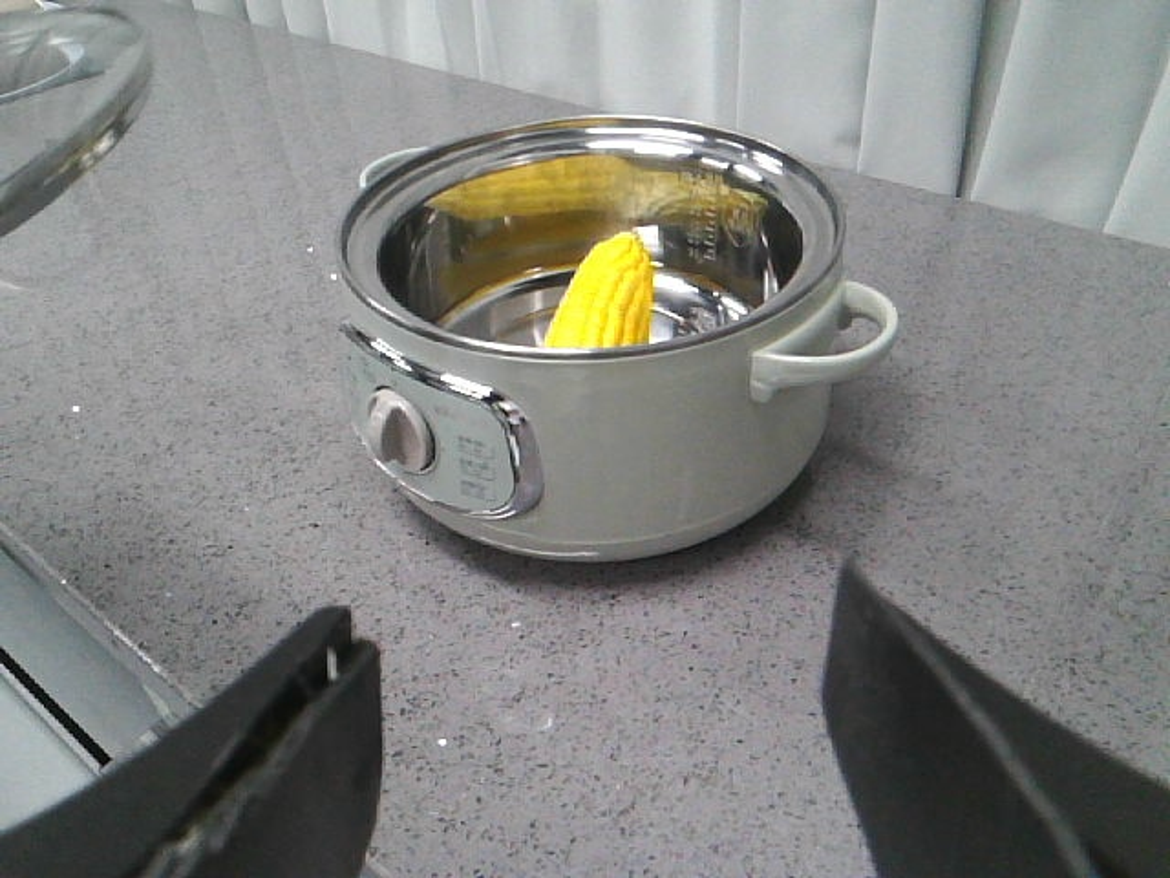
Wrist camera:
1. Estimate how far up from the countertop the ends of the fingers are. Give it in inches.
9.2
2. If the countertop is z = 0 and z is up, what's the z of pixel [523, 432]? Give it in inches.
4.0
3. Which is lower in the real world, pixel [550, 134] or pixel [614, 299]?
pixel [614, 299]
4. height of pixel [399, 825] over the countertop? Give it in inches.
0.0
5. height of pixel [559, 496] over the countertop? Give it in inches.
2.7
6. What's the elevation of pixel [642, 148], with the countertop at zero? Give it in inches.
4.9
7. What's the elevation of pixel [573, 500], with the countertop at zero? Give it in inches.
2.5
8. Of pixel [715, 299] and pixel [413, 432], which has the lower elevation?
pixel [715, 299]
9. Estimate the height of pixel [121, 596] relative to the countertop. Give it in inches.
0.0
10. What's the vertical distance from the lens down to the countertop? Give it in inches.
13.1
